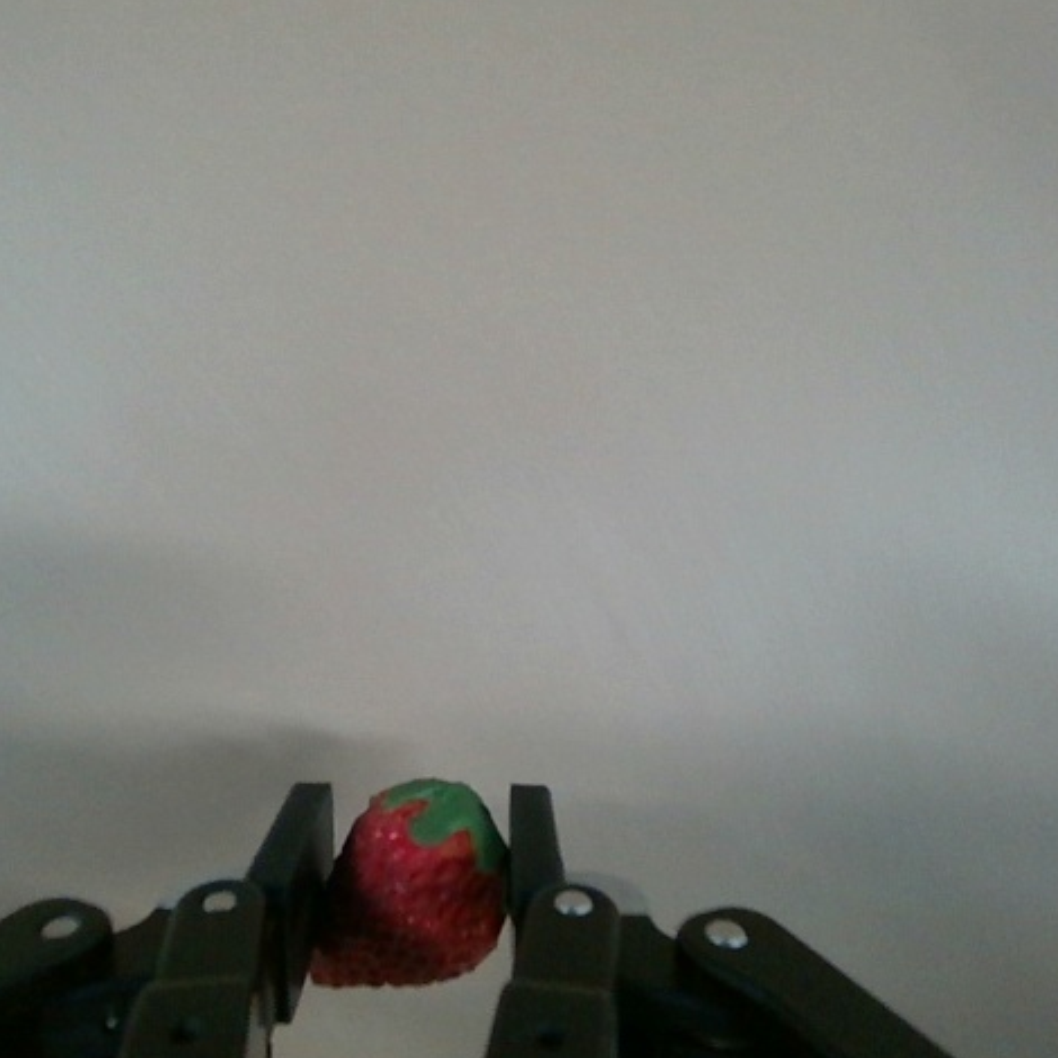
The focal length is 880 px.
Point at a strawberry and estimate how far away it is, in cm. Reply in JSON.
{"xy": [417, 876], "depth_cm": 13.7}
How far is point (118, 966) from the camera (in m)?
0.111
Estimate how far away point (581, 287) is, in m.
0.228
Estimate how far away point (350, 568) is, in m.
0.215
